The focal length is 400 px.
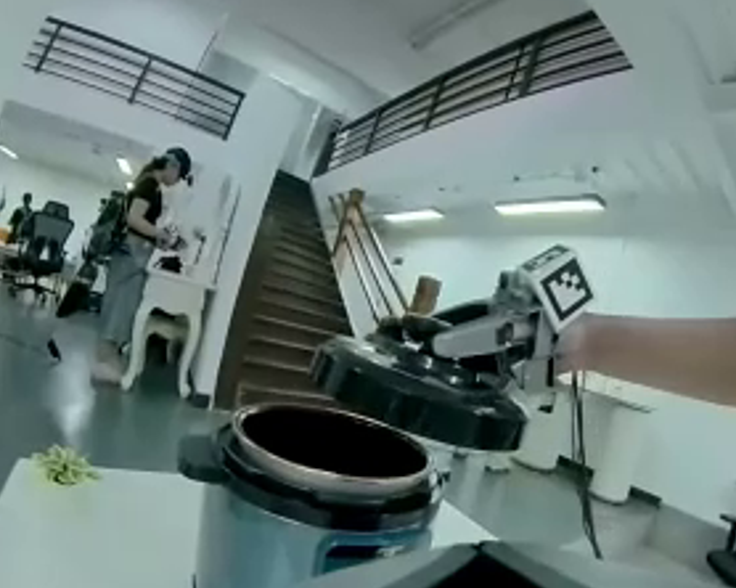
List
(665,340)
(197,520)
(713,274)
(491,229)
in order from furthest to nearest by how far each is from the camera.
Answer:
(491,229) > (713,274) > (197,520) > (665,340)

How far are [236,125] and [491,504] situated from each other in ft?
19.47

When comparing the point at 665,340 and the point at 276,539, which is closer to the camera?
the point at 276,539

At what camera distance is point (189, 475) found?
1.054 feet

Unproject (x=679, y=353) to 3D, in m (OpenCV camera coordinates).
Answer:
(0.348, 0.060, 0.360)

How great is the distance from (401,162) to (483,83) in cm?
120.8

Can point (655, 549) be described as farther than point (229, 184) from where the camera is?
No

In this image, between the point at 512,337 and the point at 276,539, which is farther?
the point at 512,337

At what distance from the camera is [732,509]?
1780 mm

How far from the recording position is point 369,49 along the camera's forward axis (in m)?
6.07

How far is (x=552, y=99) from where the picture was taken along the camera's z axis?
2716mm

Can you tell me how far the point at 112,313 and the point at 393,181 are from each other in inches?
126.72

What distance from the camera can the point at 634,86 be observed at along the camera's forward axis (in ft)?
6.92

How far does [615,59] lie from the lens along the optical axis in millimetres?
2482

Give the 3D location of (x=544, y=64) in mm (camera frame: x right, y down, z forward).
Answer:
(1474, -2132, 3192)

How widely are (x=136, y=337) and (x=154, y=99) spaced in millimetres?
4695

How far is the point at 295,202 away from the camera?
560.0 centimetres

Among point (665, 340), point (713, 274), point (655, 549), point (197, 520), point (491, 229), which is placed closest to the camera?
point (665, 340)

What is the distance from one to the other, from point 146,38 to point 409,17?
3.83 m

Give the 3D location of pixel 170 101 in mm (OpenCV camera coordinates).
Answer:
(-2962, -2831, 5698)

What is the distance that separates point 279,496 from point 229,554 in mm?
87

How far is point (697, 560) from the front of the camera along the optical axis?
174.7cm

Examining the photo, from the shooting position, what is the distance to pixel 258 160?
2.75 m
